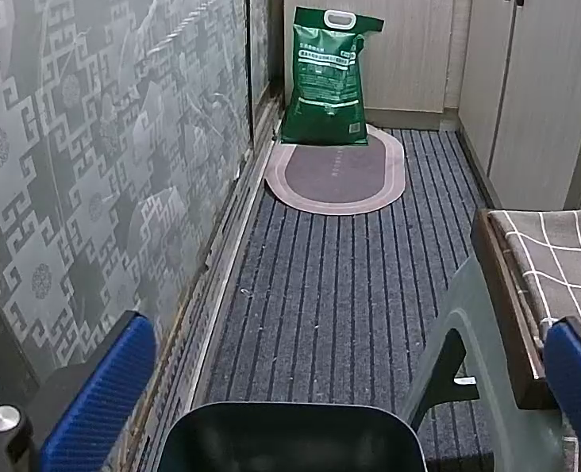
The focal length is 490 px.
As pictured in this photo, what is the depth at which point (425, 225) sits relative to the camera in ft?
3.776

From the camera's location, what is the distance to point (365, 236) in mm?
1116

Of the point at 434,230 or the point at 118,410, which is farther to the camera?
the point at 434,230

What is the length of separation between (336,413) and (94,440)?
1.223 feet

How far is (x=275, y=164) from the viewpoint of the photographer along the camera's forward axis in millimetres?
1373

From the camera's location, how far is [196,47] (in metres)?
0.711

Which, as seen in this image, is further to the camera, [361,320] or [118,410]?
[361,320]

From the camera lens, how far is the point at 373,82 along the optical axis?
1.531 metres

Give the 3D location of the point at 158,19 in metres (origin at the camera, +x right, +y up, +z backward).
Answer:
(-0.170, 0.262, -0.547)

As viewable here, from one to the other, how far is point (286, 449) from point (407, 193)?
0.929 meters

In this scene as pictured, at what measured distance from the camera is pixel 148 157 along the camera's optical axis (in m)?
0.576

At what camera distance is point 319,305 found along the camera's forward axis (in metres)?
0.941

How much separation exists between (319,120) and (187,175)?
0.804 meters

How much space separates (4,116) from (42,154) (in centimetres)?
5.8

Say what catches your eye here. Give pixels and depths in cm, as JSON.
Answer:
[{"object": "striped carpet", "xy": [335, 290], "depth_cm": 97.6}, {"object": "grey-green plastic stool", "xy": [502, 457], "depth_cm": 27.7}, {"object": "frosted sliding door", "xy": [73, 36], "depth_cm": 36.9}, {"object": "oval mat", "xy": [336, 181], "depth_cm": 132.2}]

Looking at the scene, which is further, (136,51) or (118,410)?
(136,51)

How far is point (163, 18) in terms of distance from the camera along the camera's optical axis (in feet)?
1.828

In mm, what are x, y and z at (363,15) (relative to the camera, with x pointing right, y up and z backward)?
(220, 684, -1396)
